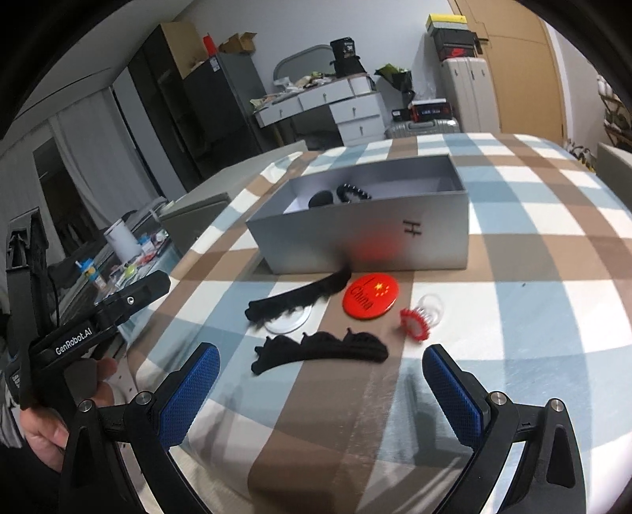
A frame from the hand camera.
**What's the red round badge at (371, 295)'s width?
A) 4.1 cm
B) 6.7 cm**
A

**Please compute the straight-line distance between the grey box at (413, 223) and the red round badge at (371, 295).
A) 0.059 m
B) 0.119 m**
A

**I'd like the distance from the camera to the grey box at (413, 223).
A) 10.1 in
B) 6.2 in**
B

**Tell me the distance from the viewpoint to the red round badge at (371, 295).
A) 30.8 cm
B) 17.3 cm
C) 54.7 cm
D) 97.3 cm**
B

